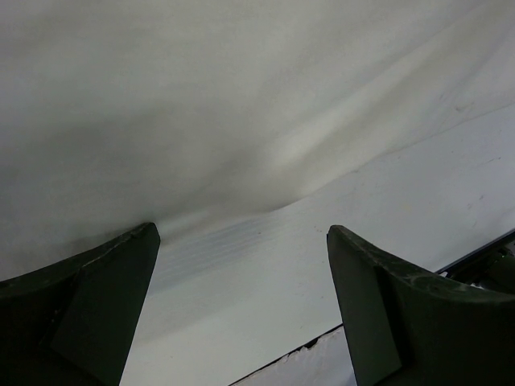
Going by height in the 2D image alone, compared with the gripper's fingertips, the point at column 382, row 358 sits lower.
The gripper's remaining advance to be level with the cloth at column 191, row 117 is 2.5 centimetres.
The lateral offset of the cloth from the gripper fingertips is 1.9 centimetres left.
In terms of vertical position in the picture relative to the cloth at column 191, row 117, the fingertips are further down.
